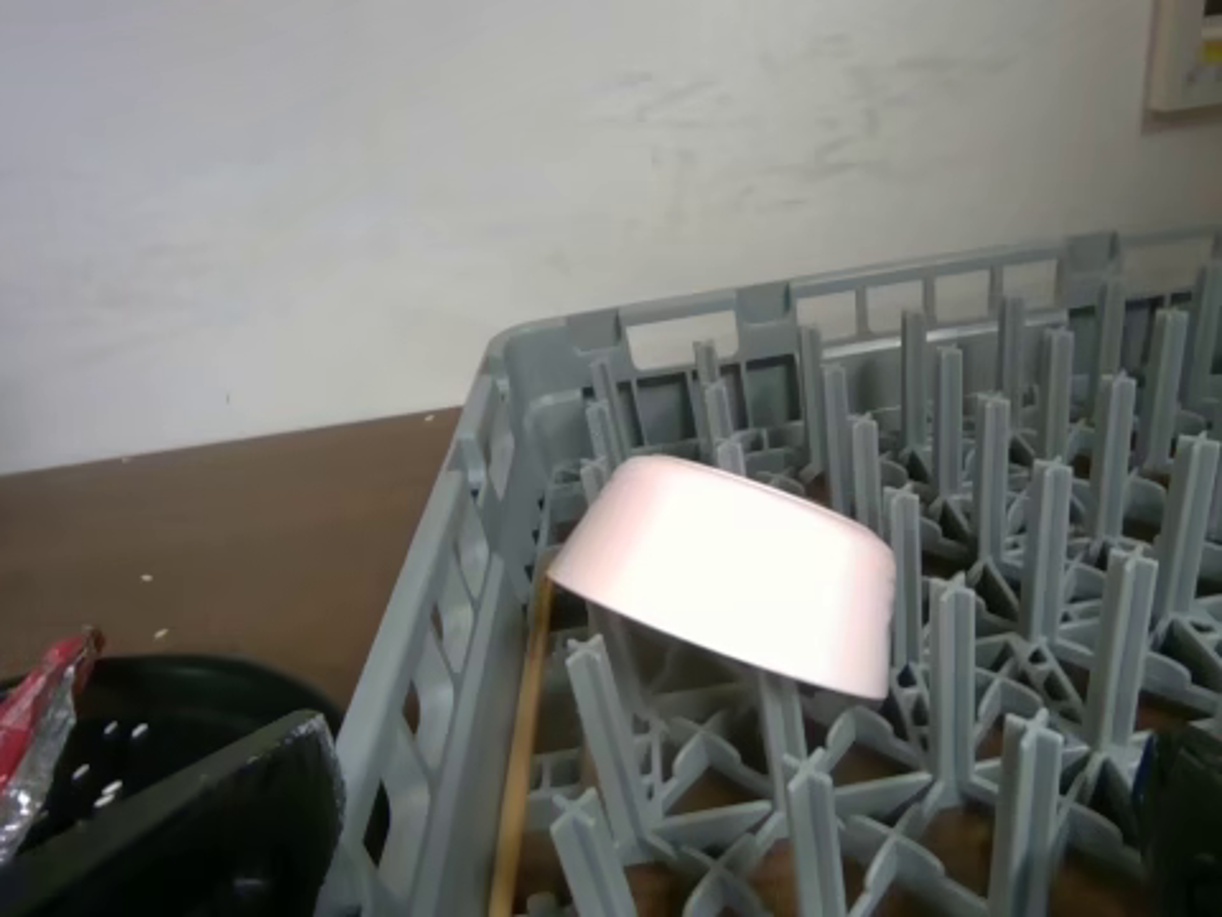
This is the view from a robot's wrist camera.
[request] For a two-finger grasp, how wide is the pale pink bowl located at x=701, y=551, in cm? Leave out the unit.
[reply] 5.1
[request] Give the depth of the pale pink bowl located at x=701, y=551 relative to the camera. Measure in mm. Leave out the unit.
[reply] 237
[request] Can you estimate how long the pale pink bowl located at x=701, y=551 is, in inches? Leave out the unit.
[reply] 3.9
